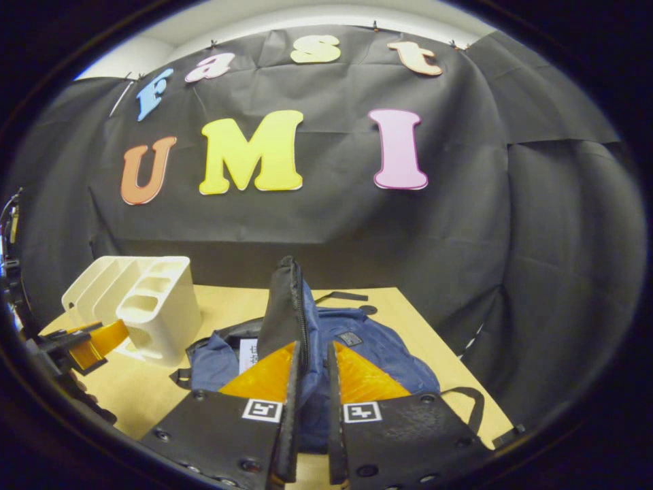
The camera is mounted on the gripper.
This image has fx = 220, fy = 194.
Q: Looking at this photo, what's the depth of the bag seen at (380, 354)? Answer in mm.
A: 342 mm
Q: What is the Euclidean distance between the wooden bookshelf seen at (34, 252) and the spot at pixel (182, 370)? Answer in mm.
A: No wooden bookshelf in view, so I can't say.
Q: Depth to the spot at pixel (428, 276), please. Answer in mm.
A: 696 mm
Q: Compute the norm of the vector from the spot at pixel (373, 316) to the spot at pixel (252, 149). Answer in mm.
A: 678 mm
